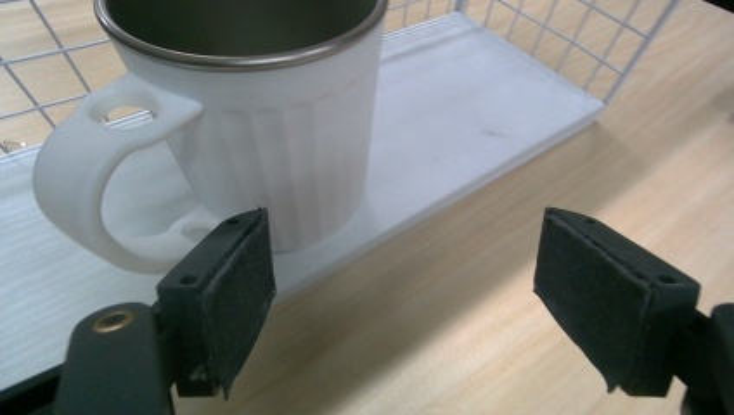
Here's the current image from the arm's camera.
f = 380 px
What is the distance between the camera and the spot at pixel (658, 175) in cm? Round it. 25 centimetres
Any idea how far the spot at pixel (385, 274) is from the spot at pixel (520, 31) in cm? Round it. 28 centimetres
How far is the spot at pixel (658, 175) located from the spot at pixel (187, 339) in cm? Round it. 29 centimetres
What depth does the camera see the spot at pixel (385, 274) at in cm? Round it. 19 centimetres
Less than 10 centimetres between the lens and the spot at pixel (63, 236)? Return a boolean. false
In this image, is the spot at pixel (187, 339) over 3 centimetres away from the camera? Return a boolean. true
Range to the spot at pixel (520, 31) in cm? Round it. 34 centimetres
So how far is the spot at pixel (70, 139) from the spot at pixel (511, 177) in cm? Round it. 22 centimetres
